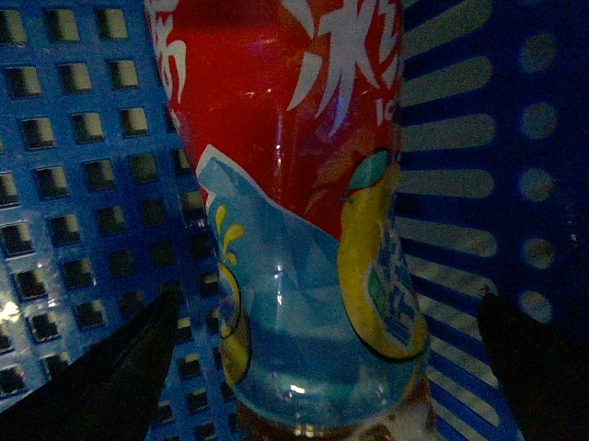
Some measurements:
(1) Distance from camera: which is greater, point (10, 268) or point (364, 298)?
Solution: Point (10, 268).
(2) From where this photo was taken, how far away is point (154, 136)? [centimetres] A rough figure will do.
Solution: 12cm.
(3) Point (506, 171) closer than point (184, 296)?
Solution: Yep.
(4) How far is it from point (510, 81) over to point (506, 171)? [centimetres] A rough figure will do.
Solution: 2cm.
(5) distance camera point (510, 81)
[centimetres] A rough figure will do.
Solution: 8cm.
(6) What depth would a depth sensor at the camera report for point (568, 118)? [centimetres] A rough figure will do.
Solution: 8cm.
